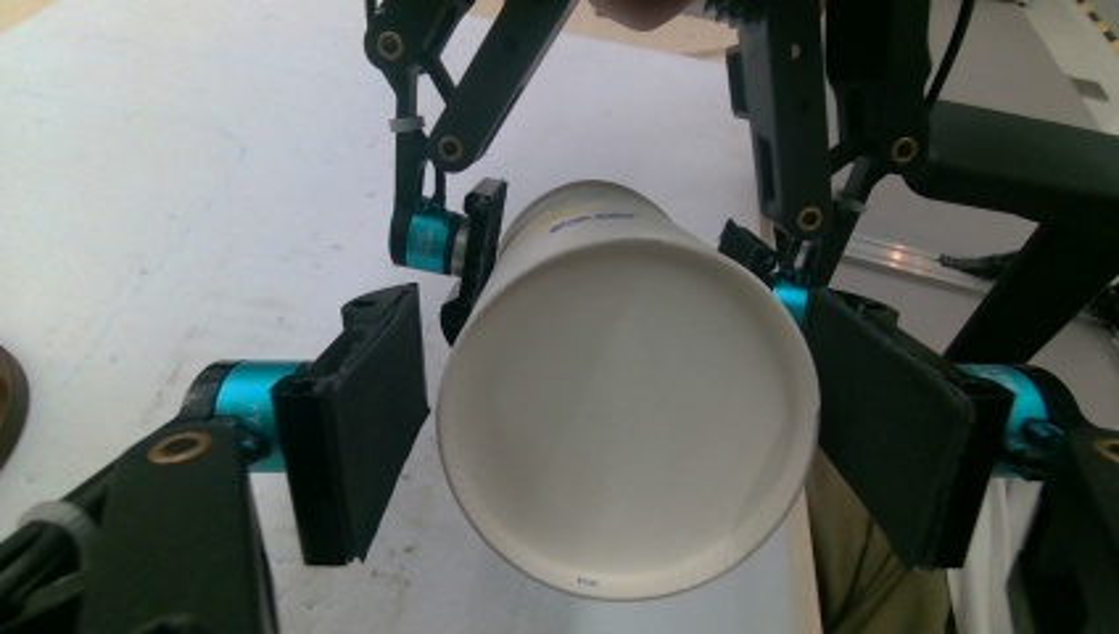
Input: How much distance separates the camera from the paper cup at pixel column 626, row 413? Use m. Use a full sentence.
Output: From where the picture was taken, the paper cup at pixel column 626, row 413 is about 0.077 meters away.
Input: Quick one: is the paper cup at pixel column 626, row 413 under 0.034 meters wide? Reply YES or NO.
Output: NO
